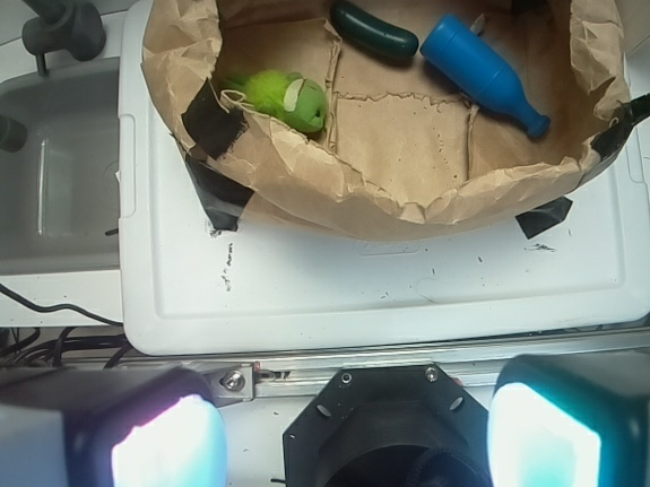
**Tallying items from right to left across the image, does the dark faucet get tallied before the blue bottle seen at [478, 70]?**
no

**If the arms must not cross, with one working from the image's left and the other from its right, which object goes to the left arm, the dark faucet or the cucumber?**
the dark faucet

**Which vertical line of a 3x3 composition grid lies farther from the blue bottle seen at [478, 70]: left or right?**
left

